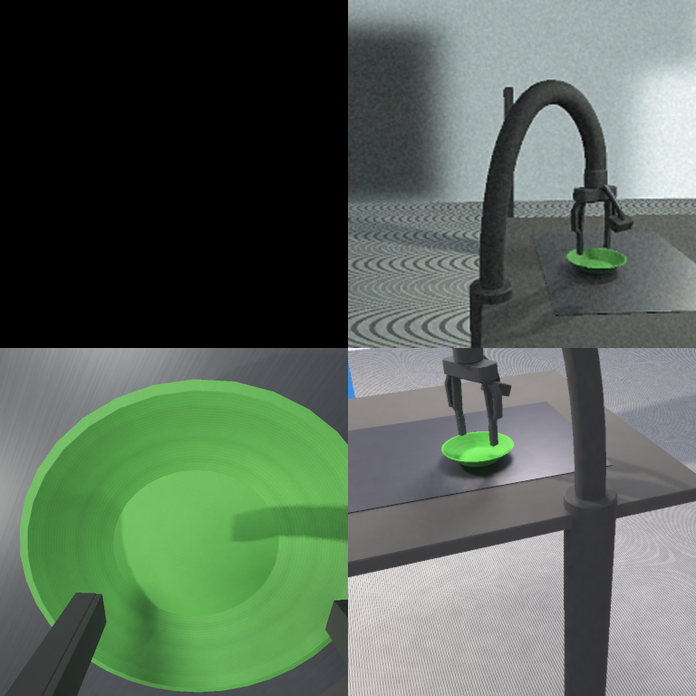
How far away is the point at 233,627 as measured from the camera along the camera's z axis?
5.32 inches

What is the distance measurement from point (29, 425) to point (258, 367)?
96 millimetres

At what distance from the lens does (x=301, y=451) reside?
8.8 centimetres

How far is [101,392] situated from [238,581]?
10.7 centimetres

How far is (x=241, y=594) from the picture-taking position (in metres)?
0.132

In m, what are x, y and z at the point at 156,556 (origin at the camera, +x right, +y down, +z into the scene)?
(-0.009, 0.017, 0.125)

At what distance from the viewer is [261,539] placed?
119mm

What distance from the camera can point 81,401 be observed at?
0.103 metres

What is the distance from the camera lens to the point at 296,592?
0.121 meters

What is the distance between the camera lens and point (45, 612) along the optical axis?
11.5cm

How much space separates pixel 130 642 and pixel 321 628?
0.094 metres

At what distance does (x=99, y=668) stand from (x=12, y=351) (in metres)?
0.174

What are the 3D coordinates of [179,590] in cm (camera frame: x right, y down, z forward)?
(0.3, 3.6, 13.3)

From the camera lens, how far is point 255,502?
11.2 cm

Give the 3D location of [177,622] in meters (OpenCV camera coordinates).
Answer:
(0.002, 0.056, 0.139)

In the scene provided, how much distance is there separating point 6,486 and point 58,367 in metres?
0.058

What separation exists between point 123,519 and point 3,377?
0.074m

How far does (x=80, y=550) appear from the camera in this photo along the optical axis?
0.383 ft
